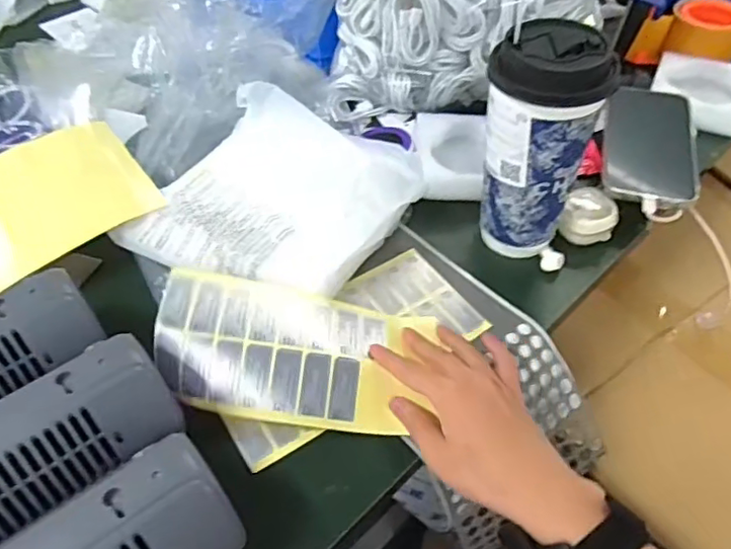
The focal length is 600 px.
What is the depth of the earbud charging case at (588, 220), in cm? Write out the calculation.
Edges: (558, 219), (619, 219)
Actual size ≈ 5.3 cm
Size in the image = 619 - 558 = 61 px
Distance = focal length * actual size / size in the image = 600 * 5.3 / 61 = 52.1 cm
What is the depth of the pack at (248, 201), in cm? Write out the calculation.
Edges: (109, 235), (422, 171)
Actual size ≈ 28.3 cm
Size in the image = sqrt((422 - 109)^2 + (235 - 171)^2) = 319 px
Distance = focal length * actual size / size in the image = 600 * 28.3 / 319 = 53.2 cm
